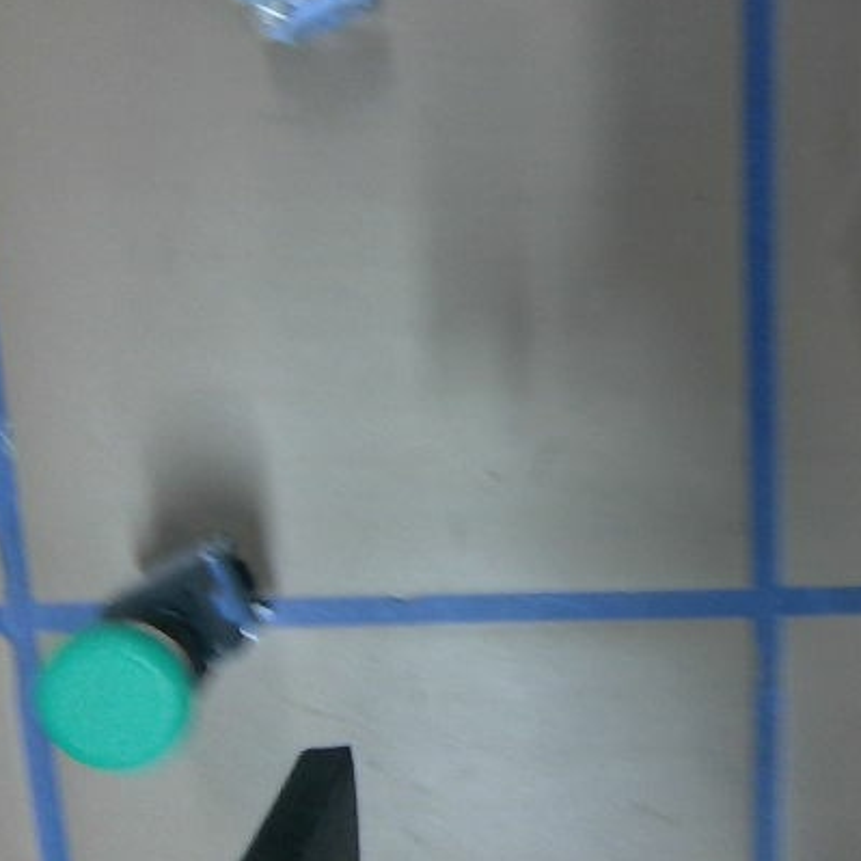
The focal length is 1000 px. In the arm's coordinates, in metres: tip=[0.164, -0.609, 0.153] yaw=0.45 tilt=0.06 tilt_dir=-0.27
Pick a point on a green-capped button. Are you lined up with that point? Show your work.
Green-capped button: pixel (117, 687)
Where the gripper would land: (593, 505)
Gap right in the image: about -0.122 m
Gap up in the image: about -0.021 m
Image right, in the arm's axes = (cos(yaw), sin(yaw)) = (cos(0.45), sin(0.45)) = (0.900, 0.435)
Image up, in the arm's axes = (-sin(yaw), cos(yaw)) = (-0.435, 0.900)
Move = gap right * image right + gap up * image up = -0.122 * (0.900, 0.435) + (-0.021) * (-0.435, 0.900) = (-0.101, -0.072) m
Goal = tip + move = (0.164, -0.609) + (-0.101, -0.072) = (0.063, -0.681) m
Distance to move = sqrt((-0.101)^2 + (-0.072)^2) = 0.124 m
Lined up (within 0.02 m)? 0.124 >= 0.02, so no
